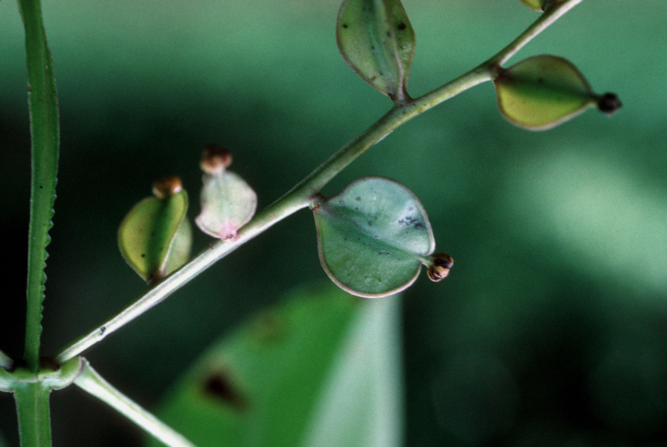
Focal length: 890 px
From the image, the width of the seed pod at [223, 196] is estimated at 6 mm.
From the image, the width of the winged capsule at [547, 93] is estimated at 7 mm.
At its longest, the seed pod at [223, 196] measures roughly 10 mm.
